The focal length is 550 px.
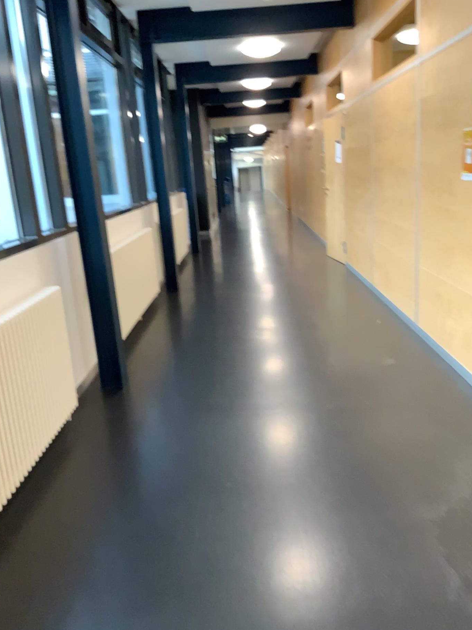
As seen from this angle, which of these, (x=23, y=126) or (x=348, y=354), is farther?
(x=348, y=354)

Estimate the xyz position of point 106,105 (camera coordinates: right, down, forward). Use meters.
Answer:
(-0.83, -1.34, 3.54)

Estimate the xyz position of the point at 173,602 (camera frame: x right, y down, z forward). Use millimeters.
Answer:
(-215, 985, 1900)

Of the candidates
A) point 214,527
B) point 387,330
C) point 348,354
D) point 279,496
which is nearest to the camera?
point 214,527

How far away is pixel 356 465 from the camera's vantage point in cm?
265

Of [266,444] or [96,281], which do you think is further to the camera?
[96,281]

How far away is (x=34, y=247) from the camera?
120 inches

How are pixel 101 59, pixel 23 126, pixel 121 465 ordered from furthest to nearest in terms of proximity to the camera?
pixel 101 59, pixel 23 126, pixel 121 465

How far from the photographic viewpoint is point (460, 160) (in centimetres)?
336

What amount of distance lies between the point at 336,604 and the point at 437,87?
3.37 m

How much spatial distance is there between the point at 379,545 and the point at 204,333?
2976mm

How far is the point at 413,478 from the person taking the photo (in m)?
2.52

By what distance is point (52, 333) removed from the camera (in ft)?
9.92

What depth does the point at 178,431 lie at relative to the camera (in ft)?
10.3

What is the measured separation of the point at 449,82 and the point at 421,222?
0.95 m

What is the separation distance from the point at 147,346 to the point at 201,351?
558 millimetres

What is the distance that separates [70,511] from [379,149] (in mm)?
4023

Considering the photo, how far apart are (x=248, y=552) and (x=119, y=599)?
496 mm

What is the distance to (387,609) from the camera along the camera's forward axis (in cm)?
179

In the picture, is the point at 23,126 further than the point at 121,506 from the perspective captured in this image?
Yes

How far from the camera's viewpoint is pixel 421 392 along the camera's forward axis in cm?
348

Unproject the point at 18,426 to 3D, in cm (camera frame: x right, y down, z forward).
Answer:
(-99, 51, 252)

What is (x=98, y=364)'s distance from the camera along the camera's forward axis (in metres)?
3.83
